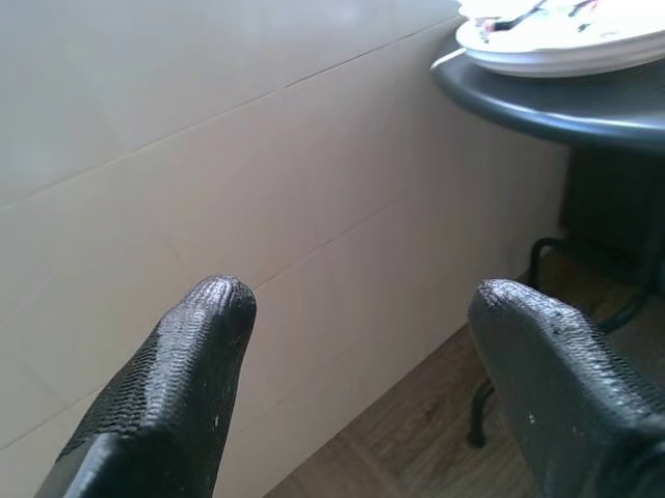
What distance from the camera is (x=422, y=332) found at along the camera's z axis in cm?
92.2

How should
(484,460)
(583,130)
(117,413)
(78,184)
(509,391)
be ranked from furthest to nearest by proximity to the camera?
(484,460) → (78,184) → (583,130) → (509,391) → (117,413)

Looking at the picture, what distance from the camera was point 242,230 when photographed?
21.71 inches

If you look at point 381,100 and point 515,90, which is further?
point 381,100

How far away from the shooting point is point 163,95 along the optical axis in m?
0.44

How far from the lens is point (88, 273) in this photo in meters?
0.46

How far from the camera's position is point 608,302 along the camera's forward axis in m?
0.99

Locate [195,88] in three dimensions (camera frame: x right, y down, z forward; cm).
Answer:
(-15.2, -17.3, 45.3)

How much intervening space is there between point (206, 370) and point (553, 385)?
0.06 metres

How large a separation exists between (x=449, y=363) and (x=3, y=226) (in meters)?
0.84

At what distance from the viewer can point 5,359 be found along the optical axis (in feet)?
1.44

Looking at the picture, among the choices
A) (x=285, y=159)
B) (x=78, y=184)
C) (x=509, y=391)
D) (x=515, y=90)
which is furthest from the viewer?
(x=285, y=159)

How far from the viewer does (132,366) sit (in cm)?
6.6

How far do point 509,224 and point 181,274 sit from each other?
0.74 meters

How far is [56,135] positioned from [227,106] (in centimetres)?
17.3

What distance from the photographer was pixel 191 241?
516mm

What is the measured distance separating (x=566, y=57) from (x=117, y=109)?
41.1 cm

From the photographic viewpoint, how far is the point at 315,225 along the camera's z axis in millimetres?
622

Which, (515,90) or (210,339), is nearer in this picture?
(210,339)

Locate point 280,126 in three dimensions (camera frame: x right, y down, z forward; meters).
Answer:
(-0.071, -0.154, 0.531)

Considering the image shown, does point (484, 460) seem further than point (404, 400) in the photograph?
No

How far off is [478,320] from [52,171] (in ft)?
1.44

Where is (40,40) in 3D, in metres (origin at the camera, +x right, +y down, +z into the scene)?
(-0.255, -0.179, 0.361)
